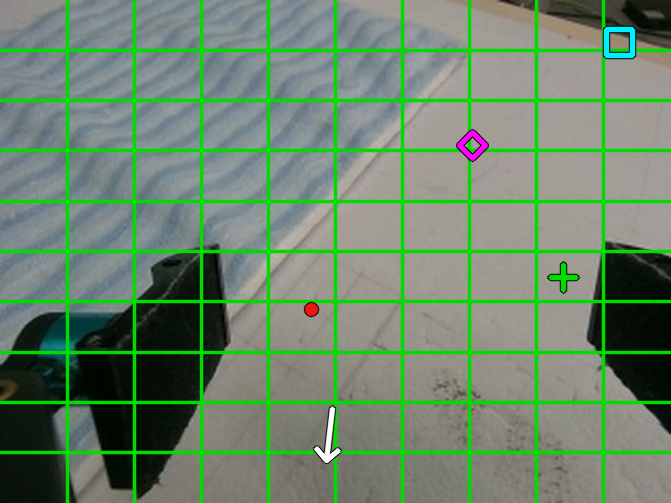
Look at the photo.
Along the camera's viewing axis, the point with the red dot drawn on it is 17.7 cm out.
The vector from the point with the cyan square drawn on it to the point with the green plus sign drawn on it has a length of 25.5 cm.
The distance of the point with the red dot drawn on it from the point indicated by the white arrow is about 5.6 cm.
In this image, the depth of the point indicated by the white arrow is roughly 14.2 cm.
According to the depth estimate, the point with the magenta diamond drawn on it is 23.9 cm from the camera.
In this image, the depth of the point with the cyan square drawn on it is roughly 33.3 cm.
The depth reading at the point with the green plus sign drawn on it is 18.6 cm.
